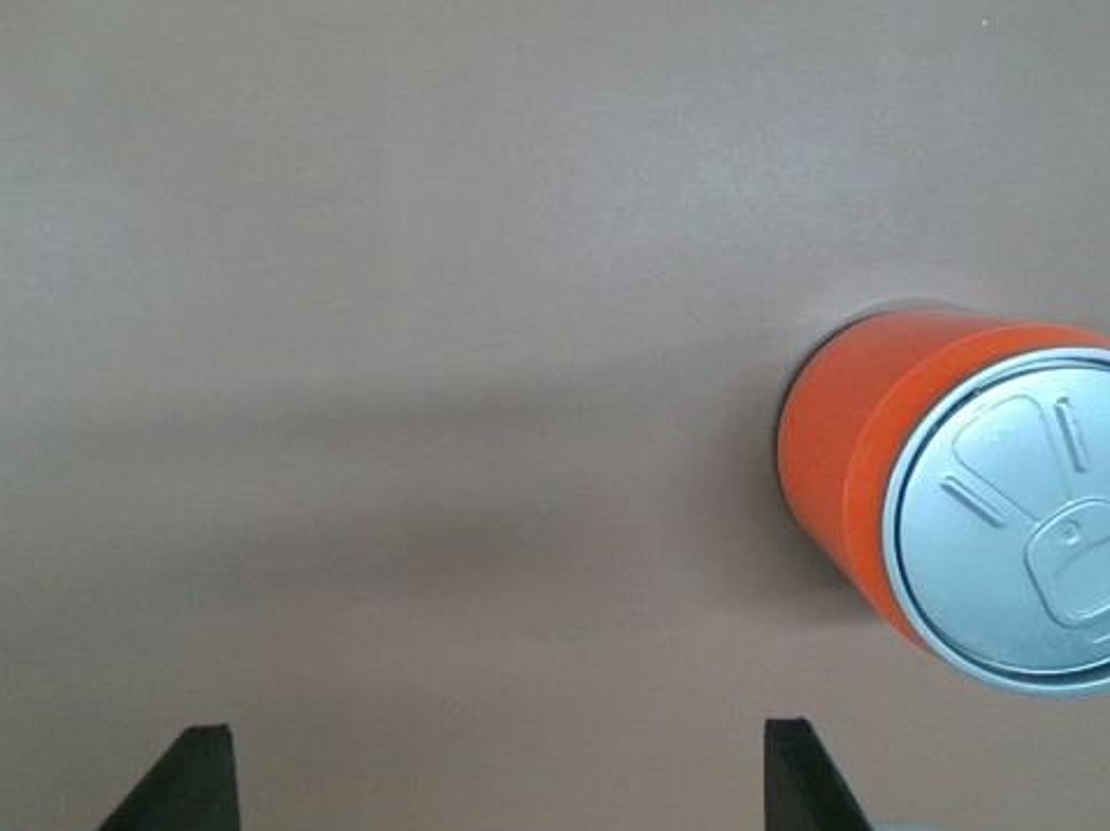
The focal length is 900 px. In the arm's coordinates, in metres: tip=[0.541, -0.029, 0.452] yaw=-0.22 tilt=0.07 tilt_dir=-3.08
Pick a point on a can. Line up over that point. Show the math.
Can: pixel (1022, 486)
Where the gripper would land: (584, 403)
Offset right in the image ≈ 0.211 m
Offset up in the image ≈ -0.013 m
Image right, in the arm's axes = (cos(yaw), sin(yaw)) = (cos(-0.22), sin(-0.22)) = (0.976, -0.218)
Image up, in the arm's axes = (-sin(yaw), cos(yaw)) = (0.218, 0.976)
Move = offset right · image right + offset up · image up = 0.211 · (0.976, -0.218) + (-0.013) · (0.218, 0.976) = (0.203, -0.059) m
New position = tip + move = (0.541, -0.029) + (0.203, -0.059) = (0.744, -0.088) m
Length of the move = √(0.203² + (-0.059)²) = 0.211 m
Already lined up (within 0.02 m)? 0.211 ≥ 0.02, so no
